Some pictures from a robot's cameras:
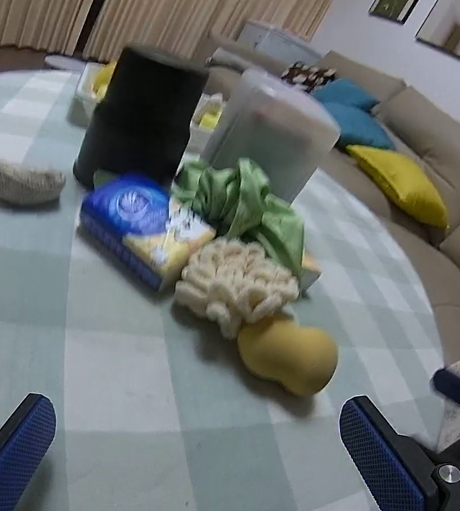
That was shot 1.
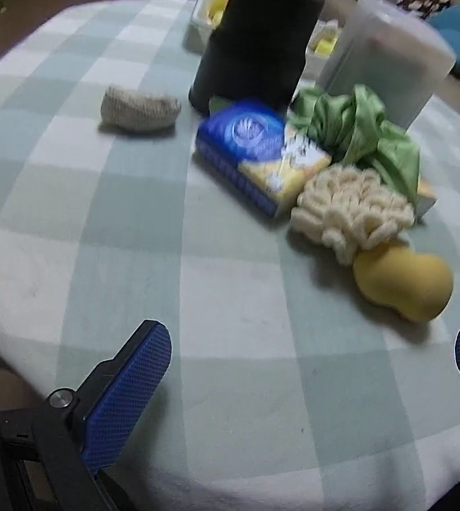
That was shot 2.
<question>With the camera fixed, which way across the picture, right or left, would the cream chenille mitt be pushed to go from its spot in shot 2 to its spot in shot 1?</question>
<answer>left</answer>
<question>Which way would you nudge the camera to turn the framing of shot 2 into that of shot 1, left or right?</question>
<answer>right</answer>
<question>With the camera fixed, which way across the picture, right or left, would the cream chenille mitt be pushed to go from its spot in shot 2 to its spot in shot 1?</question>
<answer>left</answer>
